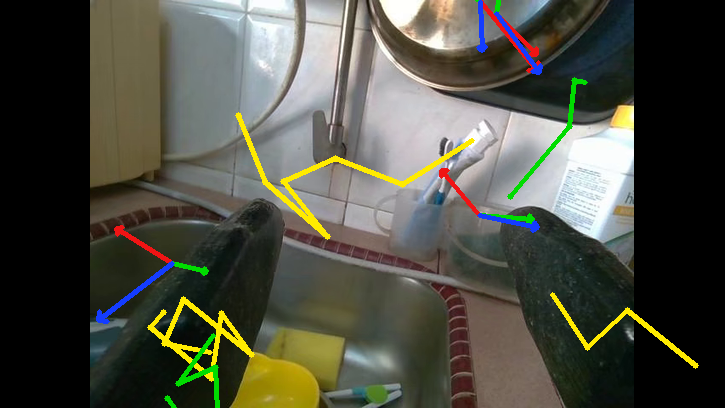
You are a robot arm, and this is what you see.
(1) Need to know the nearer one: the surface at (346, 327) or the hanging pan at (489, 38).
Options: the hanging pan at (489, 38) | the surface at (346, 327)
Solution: the hanging pan at (489, 38)
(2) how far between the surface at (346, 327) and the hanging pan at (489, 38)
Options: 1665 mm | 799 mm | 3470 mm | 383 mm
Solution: 383 mm
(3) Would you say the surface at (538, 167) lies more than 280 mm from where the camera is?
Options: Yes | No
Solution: Yes
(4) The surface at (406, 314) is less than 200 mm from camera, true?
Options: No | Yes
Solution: No
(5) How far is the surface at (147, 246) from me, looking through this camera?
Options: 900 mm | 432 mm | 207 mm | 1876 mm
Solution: 432 mm
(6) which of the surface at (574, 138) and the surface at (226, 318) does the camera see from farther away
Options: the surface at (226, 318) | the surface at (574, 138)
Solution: the surface at (574, 138)
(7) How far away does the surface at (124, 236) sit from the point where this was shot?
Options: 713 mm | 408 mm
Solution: 408 mm
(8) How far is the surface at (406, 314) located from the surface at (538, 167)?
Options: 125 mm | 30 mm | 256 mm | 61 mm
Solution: 256 mm
